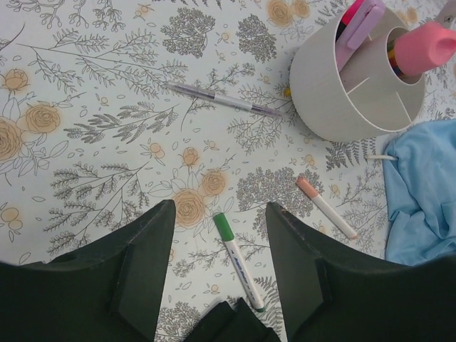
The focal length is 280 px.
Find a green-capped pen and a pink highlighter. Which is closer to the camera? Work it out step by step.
Green-capped pen: pixel (221, 221), depth ≈ 30.7 cm
Pink highlighter: pixel (426, 48), depth ≈ 24.7 cm
Compare the depths: 24.7 < 30.7
Closer to the camera: pink highlighter
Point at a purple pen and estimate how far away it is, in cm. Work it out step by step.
Position in the image: (369, 14)
Endpoints: (347, 27), (365, 39)
Span in the image = √((365 - 347)² + (39 - 27)²) = 22 px
Physical span ≈ 2.2 cm
Depth = focal length × physical span / span in the image = 280 × 2.2 / 22 = 28.0 cm
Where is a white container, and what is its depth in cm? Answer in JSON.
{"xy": [377, 105], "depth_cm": 33.1}
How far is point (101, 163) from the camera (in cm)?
26.9
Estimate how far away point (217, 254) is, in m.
0.309
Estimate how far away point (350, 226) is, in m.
0.394
